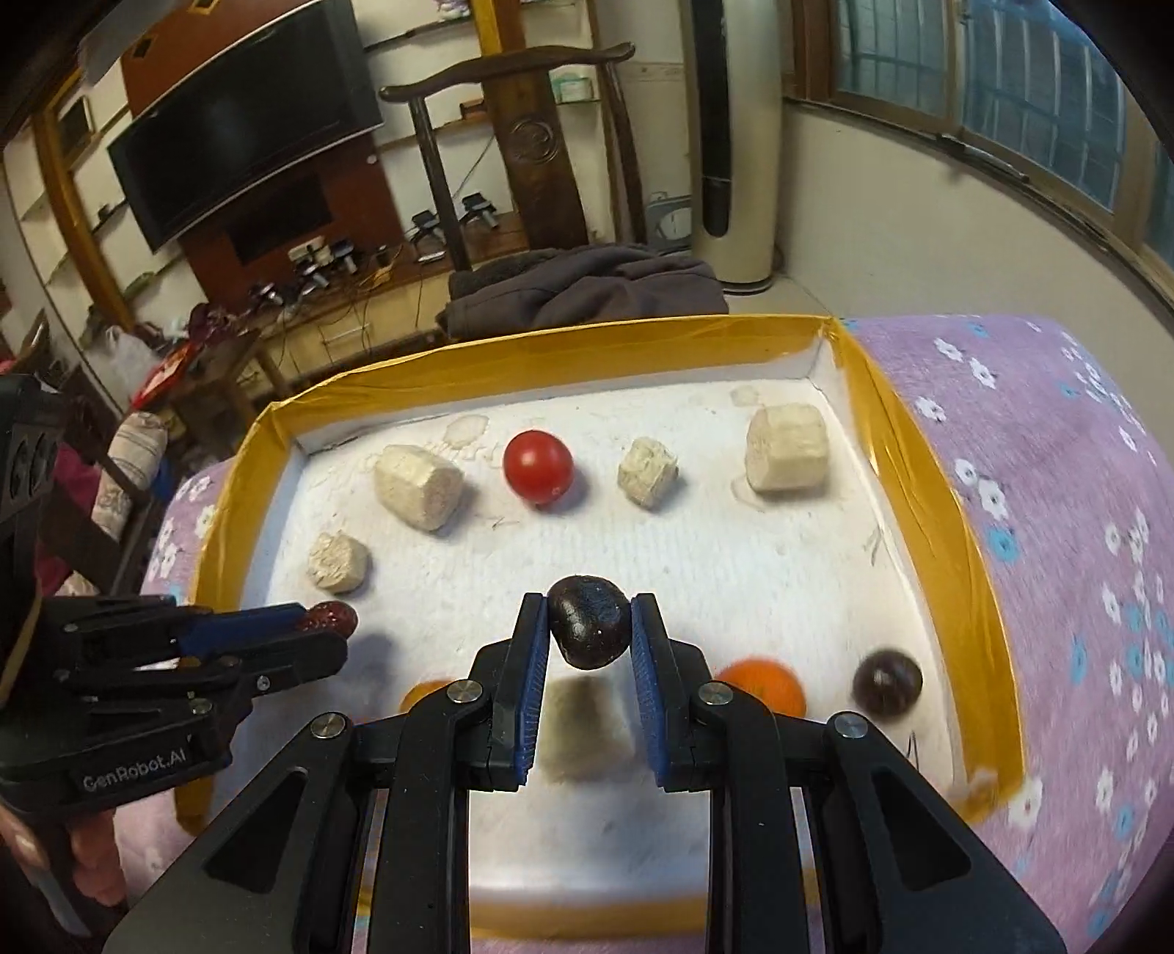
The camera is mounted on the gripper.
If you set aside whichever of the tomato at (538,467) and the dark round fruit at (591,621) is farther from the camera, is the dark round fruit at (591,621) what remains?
yes
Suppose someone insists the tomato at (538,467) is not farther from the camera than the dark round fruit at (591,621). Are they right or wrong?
wrong
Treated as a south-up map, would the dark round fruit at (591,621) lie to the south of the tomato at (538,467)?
no
